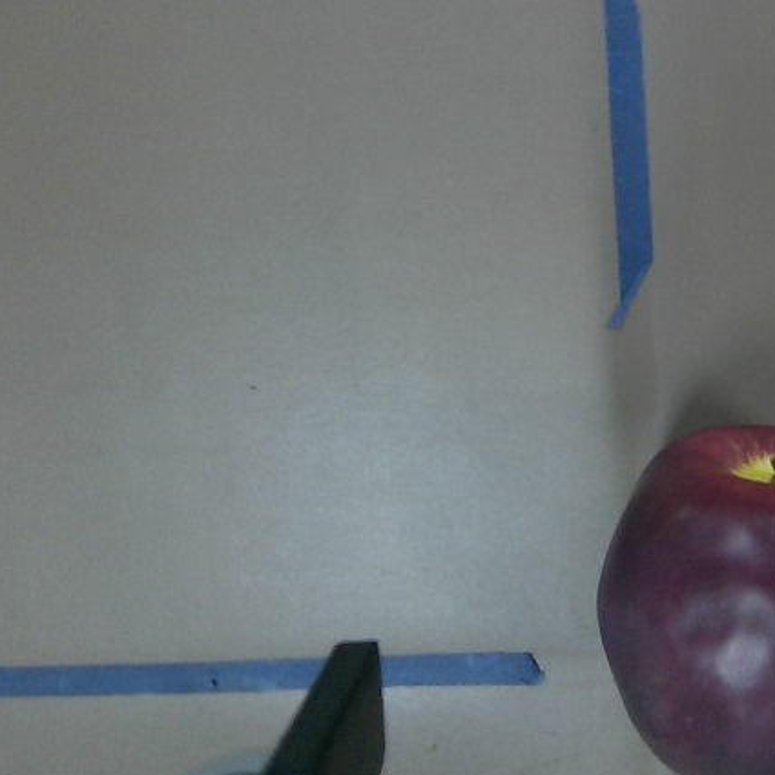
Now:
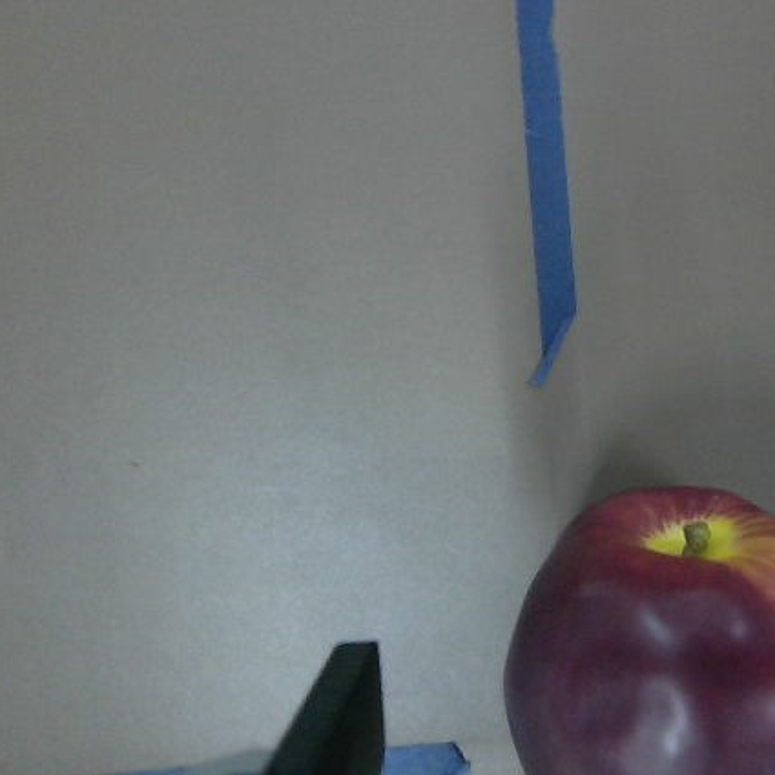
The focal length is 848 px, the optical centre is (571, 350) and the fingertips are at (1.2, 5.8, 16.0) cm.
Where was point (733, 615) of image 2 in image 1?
out of view
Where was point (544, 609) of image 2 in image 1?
[640, 530]
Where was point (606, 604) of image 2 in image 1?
[702, 525]
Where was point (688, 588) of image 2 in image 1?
out of view
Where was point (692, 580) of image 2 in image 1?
out of view
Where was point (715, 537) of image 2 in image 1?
out of view
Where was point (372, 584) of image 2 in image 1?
[460, 504]
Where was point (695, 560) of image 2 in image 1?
out of view
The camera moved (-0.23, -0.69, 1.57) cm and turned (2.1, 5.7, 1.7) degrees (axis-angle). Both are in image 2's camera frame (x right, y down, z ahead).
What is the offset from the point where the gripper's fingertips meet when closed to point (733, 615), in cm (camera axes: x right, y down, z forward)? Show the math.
Same point in image 1: out of view, so can't triangulate
Depth by eye: about 17.2 cm
Right of the camera = (x - centre x) * depth / focal length = (733 - 571) * 17.2 / 848 = 3.3 cm
Down from the camera = (y - centre y) * depth / focal length = (615 - 350) * 17.2 / 848 = 5.4 cm
Offset = (right, down, depth) - fingertips = (3.3, 5.4, 17.2) - (1.2, 5.8, 16.0) = (2.1, -0.4, 1.2) cm
Between the fingers? maybe
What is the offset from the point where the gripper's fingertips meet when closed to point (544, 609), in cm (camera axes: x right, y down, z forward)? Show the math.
Same point in image 1: (640, 530)
Lens distortion: small
Corrected for the turn = (640, 530) rotated by (-2.1, -5.7, -1.7) degrees = (562, 561)
Shift in y = 561 - 609 = -48 px
Pixels from centre = 561 - 350 = 211 px
Depth = (focal length * move down - pixels from centre * move ahead) / shift = (848 * (-0.69) - 211 * 1.57) / (-48) = (-585.12 - 331.27) / (-48) = -916.39 / (-48) = 19.1 cm
Right of the camera = (x - centre x) * depth / focal length = (544 - 571) * 19.1 / 848 = -0.6 cm
Down from the camera = (y - centre y) * depth / focal length = (609 - 350) * 19.1 / 848 = 5.8 cm
Offset = (right, down, depth) - fingertips = (-0.6, 5.8, 19.1) - (1.2, 5.8, 16.0) = (-1.8, 0.0, 3.1) cm
Between the fingers? no
